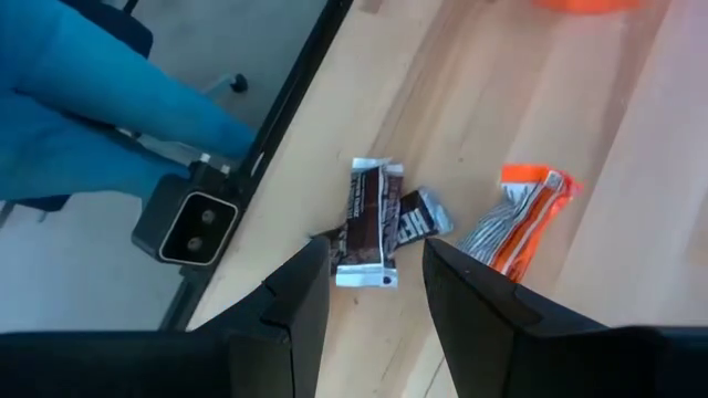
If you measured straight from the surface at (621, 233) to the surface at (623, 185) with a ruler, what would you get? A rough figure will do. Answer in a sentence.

The distance from the surface at (621, 233) to the surface at (623, 185) is 1 inch.

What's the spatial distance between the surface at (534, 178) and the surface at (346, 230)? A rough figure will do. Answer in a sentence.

As the crow flies, the surface at (534, 178) to the surface at (346, 230) is 4 inches.

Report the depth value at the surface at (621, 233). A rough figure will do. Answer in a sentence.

By my estimate, the surface at (621, 233) is 7 inches from the camera.

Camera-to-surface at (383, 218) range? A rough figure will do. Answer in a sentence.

The camera sees the surface at (383, 218) at a depth of 8 inches.

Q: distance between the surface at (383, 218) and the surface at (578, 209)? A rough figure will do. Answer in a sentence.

The surface at (578, 209) lies at a distance from the surface at (383, 218) of about 4 inches.

